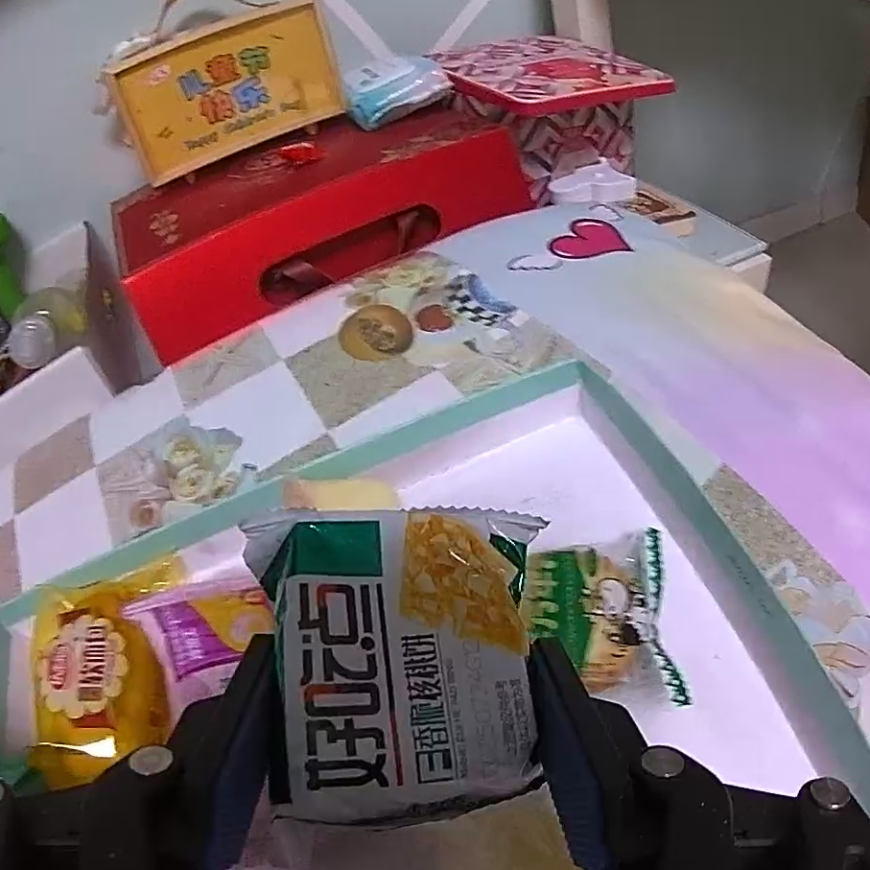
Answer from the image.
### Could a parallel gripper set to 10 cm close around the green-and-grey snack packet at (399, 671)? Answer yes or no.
yes

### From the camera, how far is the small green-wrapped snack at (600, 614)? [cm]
17.0

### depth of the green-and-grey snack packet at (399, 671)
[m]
0.105

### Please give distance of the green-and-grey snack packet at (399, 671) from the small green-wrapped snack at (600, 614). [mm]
90

